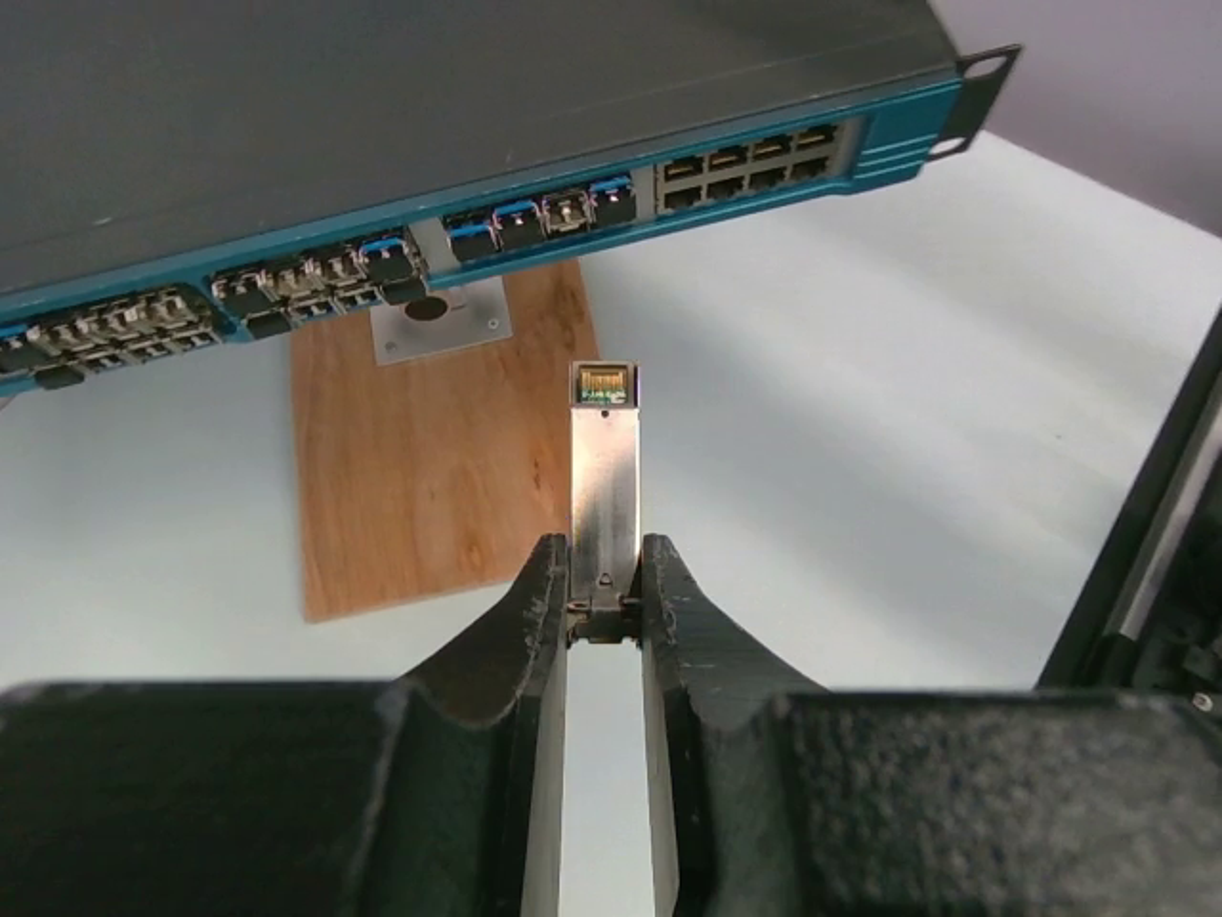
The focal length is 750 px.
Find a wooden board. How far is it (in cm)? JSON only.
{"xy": [434, 457], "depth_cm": 50.0}
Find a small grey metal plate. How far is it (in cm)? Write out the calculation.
Position in the image: (478, 319)
Edge pixels: (374, 336), (507, 307)
Apparent size = √((507 - 374)² + (336 - 307)²) = 136 px
Actual size ≈ 9.6 cm
Distance = focal length · actual size / apparent size = 750 · 9.6 / 136 = 52.9 cm
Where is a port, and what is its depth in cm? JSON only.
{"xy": [728, 157], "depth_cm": 22.8}
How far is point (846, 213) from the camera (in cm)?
56.9
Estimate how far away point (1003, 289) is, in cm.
54.4
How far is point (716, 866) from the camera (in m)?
0.058
